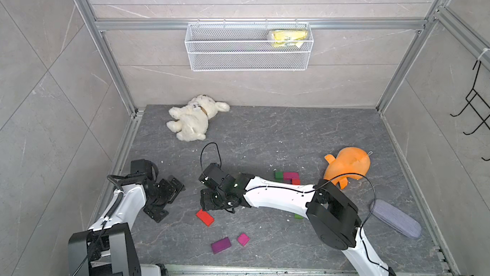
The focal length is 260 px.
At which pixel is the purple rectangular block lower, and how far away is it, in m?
(220, 245), 0.843 m
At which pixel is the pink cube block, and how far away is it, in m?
(243, 239), 0.847 m
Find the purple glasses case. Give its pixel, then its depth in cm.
(388, 213), 87.6 cm
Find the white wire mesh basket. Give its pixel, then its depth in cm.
(235, 50), 90.2 cm
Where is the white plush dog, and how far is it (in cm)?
(190, 122), 104.6 cm
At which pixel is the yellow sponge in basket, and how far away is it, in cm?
(283, 38), 86.4 cm
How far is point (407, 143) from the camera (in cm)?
110.2
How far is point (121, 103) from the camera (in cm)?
120.6
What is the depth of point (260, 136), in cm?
113.4
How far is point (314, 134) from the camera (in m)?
1.14
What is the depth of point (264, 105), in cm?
124.9
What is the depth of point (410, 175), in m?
1.06
